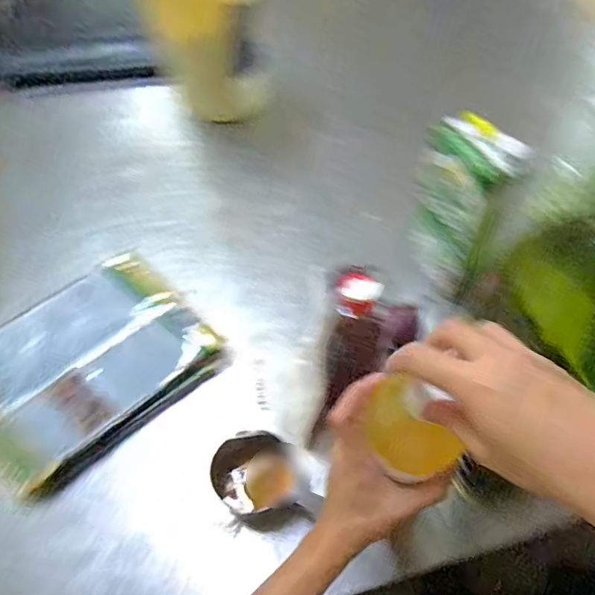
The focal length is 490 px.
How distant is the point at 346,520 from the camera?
0.327 meters

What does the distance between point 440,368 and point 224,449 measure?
311mm

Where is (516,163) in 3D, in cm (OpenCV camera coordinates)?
(22.5, -13.3, 49.5)

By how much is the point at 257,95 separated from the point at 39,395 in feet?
1.927

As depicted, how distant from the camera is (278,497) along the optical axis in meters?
0.486

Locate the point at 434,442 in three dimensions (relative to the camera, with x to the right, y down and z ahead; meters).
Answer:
(0.093, 0.098, 0.311)

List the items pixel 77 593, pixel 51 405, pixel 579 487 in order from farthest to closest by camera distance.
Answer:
pixel 51 405 > pixel 77 593 > pixel 579 487

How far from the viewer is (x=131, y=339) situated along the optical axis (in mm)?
592

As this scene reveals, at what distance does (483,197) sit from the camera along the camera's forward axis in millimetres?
511

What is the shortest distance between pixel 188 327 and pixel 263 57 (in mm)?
510

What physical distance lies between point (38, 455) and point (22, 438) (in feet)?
0.095

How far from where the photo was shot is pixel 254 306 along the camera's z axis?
671mm

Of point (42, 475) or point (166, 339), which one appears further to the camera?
point (166, 339)

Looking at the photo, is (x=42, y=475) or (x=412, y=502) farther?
(x=42, y=475)

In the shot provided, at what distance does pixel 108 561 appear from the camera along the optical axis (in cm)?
47.4

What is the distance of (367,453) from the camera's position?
1.078 feet

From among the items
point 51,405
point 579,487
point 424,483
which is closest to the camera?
point 579,487

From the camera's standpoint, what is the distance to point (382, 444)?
0.324m

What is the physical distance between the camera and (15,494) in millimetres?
505

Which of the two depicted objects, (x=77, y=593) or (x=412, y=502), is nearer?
(x=412, y=502)

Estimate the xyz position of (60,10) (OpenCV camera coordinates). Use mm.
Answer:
(-359, -441, 951)

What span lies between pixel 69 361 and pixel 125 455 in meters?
0.134

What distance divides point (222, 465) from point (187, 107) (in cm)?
60.2
